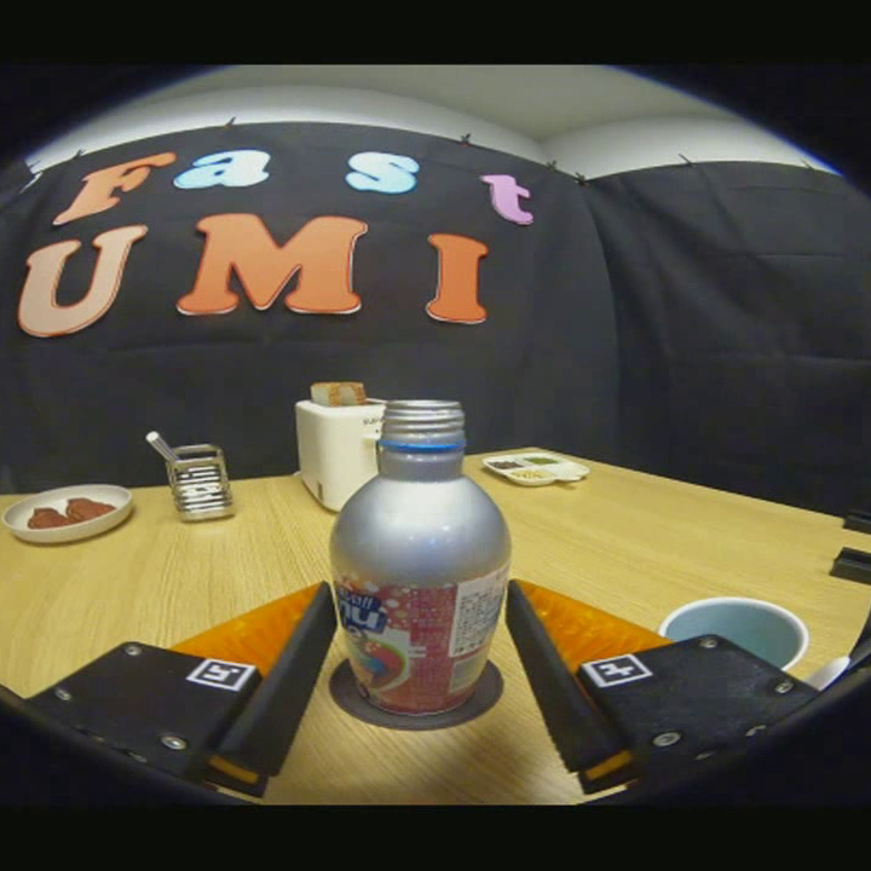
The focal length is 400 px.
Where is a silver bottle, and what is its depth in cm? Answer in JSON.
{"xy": [419, 569], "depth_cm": 11.6}
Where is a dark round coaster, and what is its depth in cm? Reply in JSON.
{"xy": [483, 696], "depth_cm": 16.1}
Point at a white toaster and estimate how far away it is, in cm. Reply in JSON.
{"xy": [334, 449], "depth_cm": 46.1}
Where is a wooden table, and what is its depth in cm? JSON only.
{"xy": [133, 580], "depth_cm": 26.0}
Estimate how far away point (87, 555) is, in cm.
28.2
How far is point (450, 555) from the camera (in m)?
0.118
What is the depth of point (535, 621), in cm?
11.8
